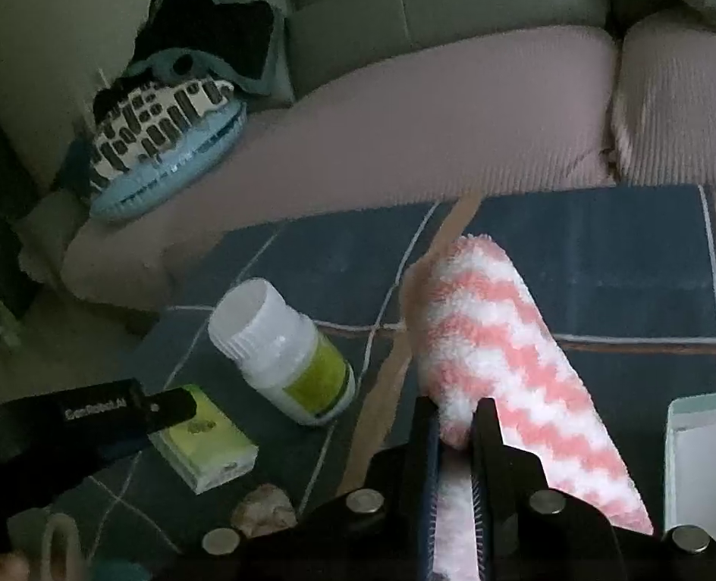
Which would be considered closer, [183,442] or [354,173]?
[183,442]

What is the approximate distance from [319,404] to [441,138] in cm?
37.7

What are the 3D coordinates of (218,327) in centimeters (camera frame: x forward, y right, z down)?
(28.0, -8.7, 2.3)

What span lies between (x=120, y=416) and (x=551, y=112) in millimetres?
525

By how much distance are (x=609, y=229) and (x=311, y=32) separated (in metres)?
0.99

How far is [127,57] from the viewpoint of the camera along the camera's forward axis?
1.65 m

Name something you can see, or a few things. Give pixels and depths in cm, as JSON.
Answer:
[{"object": "sofa", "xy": [516, 88], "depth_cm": 56.2}, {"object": "pink-and-white zigzag fluffy towel", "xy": [501, 360], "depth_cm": 12.3}, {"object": "white pill bottle", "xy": [281, 353], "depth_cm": 28.0}]

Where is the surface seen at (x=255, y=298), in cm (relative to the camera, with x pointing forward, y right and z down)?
(27.9, -6.3, 0.5)

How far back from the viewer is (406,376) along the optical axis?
302 millimetres

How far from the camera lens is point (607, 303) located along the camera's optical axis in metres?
0.26

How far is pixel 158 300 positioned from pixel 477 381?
3.249 feet

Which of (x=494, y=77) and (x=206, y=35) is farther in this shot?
(x=206, y=35)

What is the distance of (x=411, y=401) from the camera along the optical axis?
287 millimetres

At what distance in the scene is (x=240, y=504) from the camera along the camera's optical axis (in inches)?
10.87

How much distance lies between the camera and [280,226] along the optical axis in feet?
1.82

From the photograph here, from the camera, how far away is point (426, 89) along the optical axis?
0.69 metres

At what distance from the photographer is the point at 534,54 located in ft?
2.07
